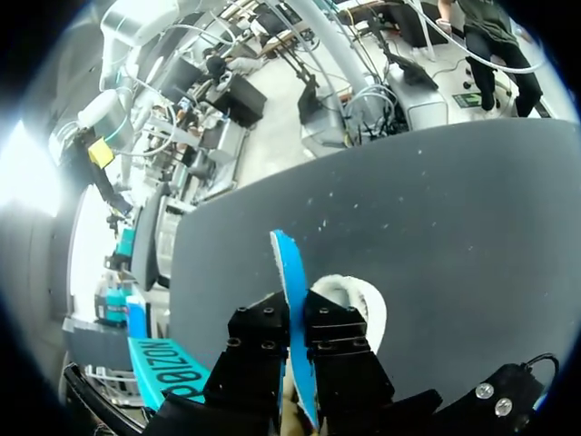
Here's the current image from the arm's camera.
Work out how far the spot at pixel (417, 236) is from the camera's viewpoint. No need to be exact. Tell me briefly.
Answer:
Maybe 16 centimeters.
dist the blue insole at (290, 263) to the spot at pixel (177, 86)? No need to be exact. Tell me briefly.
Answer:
240 centimeters or so.
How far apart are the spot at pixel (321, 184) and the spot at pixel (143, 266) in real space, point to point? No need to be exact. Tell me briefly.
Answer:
About 126 centimeters apart.
